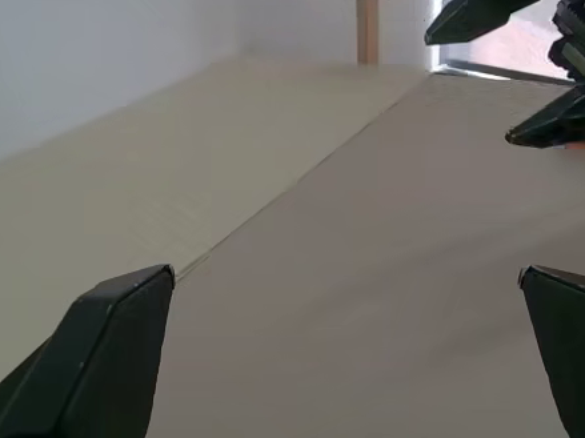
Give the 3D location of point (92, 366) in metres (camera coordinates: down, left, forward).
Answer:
(0.019, 0.025, 0.066)

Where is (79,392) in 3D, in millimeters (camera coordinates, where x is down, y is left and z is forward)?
(21, 26, 63)

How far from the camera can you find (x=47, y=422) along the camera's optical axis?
0.059 metres

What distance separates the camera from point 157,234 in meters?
0.509

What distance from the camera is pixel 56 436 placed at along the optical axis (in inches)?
2.34

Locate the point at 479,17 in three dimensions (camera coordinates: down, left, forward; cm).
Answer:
(-9.8, -9.1, 26.1)

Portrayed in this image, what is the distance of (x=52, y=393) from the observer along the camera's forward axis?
0.062 meters

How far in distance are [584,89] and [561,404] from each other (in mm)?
165

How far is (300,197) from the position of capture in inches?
21.63

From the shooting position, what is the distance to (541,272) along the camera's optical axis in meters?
0.098

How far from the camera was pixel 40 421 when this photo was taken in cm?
5.9

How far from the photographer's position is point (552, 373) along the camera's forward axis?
0.301 ft

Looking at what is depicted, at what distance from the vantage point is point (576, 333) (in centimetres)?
8.5
